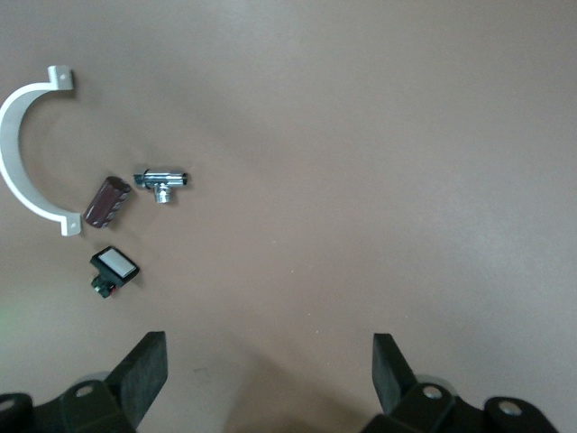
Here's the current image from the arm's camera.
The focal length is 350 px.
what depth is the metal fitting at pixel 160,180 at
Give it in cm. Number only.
40
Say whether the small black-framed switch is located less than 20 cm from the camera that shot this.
No.
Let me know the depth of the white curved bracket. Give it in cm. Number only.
43
